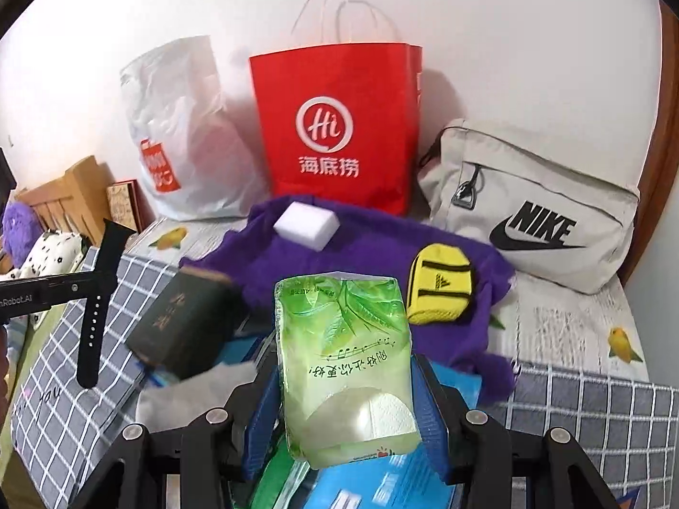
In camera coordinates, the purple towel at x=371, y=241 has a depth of 41.1 centimetres.
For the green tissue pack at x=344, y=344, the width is 4.9 centimetres.
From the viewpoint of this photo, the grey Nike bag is 32.0 centimetres away.
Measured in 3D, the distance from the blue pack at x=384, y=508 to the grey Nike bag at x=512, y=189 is 36.7 centimetres.
